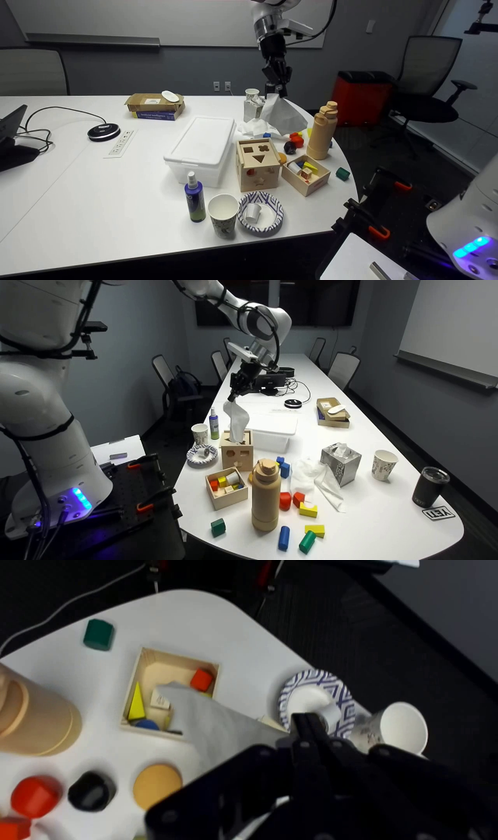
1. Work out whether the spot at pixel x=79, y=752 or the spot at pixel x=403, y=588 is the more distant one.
the spot at pixel x=403, y=588
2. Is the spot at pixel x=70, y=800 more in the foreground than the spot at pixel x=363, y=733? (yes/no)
yes
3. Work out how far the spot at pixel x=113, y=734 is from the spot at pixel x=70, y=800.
11.1 cm
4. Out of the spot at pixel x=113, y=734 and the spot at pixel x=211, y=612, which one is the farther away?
the spot at pixel x=211, y=612
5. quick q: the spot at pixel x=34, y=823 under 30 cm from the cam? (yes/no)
no
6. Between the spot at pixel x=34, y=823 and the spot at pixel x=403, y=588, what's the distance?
176.4 cm
